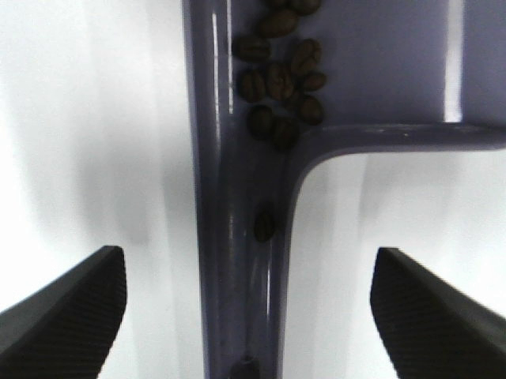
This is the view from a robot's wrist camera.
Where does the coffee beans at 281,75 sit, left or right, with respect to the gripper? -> right
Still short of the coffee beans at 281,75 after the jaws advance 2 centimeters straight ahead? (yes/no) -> Yes.
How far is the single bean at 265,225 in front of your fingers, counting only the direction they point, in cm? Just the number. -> 5
